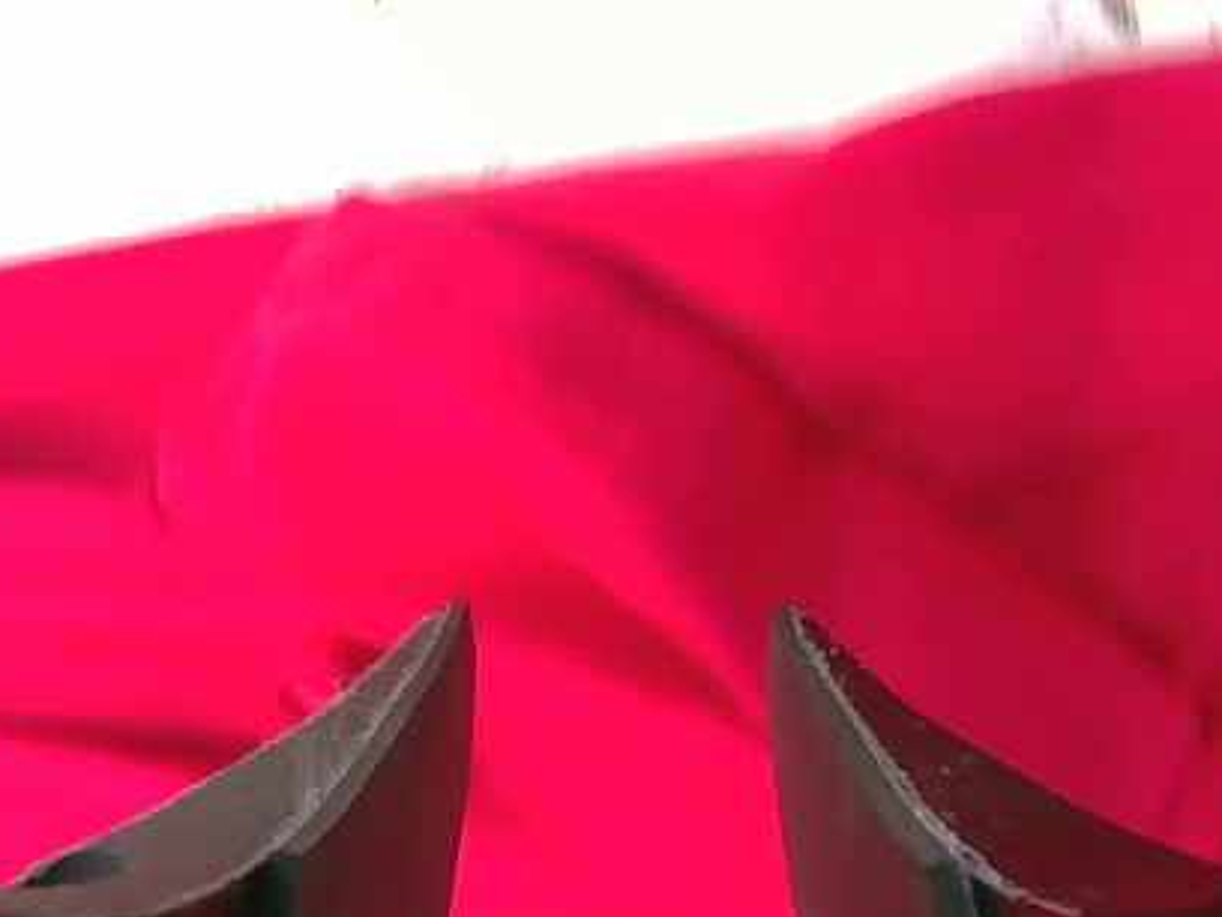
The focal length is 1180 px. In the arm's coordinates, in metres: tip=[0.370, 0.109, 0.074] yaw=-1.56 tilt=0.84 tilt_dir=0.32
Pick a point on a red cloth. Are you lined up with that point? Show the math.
Red cloth: pixel (1148, 403)
Going straight down, the gripper lands at: (709, 585)
Offset right in the picture ≈ 0.065 m
Offset up in the picture ≈ 0.030 m
Picture right, in the arm's axes = (cos(yaw), sin(yaw)) = (cos(-1.56), sin(-1.56)) = (0.011, -1.000)
Picture up, in the arm's axes = (-sin(yaw), cos(yaw)) = (1.000, 0.011)
Move = offset right · picture right + offset up · picture up = 0.065 · (0.011, -1.000) + 0.030 · (1.000, 0.011) = (0.031, -0.065) m
New position = tip + move = (0.370, 0.109) + (0.031, -0.065) = (0.401, 0.044) m
Distance to move = √(0.031² + (-0.065)²) = 0.072 m
Lined up (within 0.02 m)? 0.072 ≥ 0.02, so no
